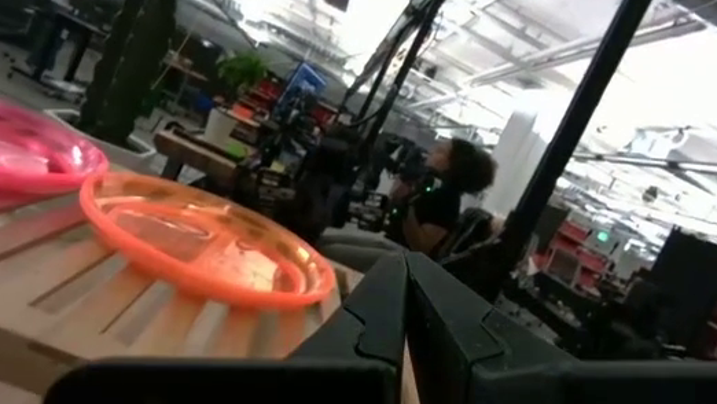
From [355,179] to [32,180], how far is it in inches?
18.22

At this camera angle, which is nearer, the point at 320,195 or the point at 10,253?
the point at 10,253

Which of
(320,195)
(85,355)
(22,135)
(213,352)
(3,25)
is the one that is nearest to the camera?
(85,355)

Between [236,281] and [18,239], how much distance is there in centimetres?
9.7

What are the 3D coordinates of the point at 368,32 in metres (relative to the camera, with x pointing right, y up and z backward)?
(0.118, 1.928, -5.012)

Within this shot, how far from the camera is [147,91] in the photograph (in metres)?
0.611

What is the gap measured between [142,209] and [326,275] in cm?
12.8

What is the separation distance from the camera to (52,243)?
0.202 m

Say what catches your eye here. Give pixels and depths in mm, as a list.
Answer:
- pink plate (2, 150): 277 mm
- orange plate (201, 238): 293 mm

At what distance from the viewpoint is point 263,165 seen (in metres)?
1.966

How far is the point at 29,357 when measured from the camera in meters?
0.149

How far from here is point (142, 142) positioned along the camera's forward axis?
0.668m

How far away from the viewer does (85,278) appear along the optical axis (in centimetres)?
18.9

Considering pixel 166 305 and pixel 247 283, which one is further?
pixel 247 283

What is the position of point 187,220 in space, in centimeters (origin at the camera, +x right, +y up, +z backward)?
(-12.2, -1.3, -31.9)

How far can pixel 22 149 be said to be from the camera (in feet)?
0.972

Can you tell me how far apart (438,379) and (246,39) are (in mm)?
5548

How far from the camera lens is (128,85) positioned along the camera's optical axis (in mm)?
590
